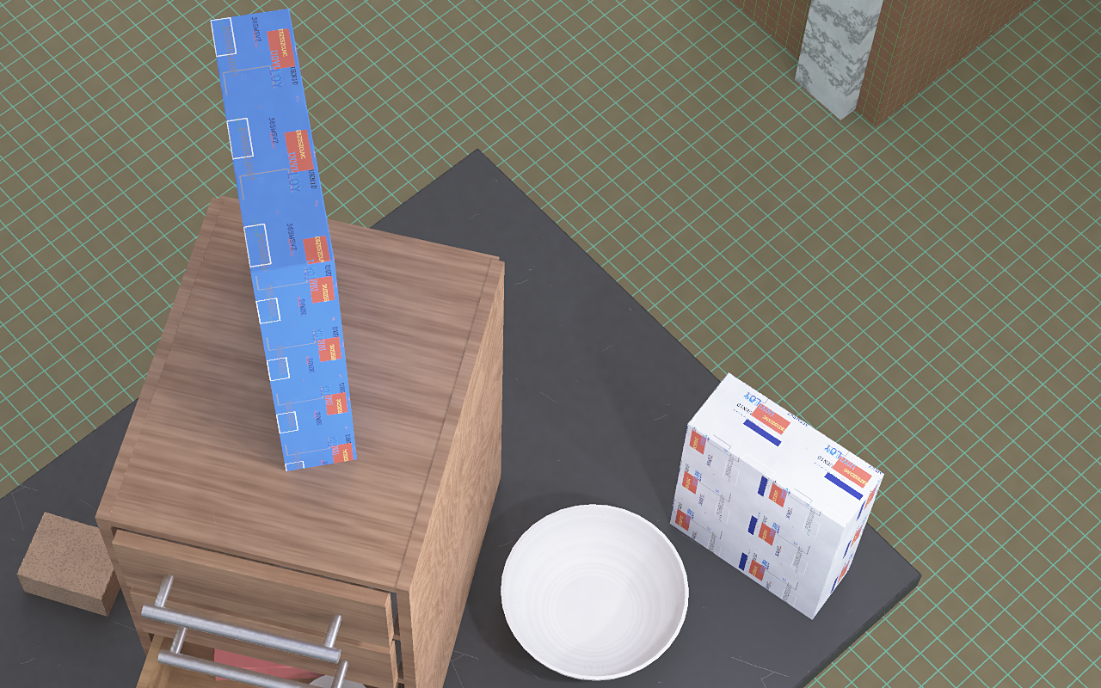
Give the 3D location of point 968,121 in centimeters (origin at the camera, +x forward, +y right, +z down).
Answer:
(334.8, 61.3, -32.6)

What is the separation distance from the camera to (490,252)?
7.359 ft

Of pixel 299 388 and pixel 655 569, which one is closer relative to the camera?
pixel 299 388

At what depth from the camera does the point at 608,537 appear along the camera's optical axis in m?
2.08

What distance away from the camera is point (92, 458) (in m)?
2.13

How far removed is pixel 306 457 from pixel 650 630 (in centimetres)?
49.1

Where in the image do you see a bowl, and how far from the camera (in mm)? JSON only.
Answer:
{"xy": [594, 592], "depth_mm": 2072}

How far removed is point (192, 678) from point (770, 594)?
0.53 m

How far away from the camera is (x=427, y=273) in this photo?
5.813ft

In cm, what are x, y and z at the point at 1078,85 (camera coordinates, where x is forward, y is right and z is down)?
(338.4, 78.3, -38.3)

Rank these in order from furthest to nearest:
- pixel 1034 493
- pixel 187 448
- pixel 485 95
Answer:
pixel 485 95, pixel 1034 493, pixel 187 448

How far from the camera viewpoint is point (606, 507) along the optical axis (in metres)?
2.06

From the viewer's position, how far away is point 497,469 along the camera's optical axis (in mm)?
2084

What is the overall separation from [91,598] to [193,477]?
38.6cm

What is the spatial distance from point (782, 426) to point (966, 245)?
1.40 meters

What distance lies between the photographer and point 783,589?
2.06 metres

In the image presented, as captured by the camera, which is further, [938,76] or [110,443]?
[938,76]

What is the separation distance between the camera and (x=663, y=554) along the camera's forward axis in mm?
2056
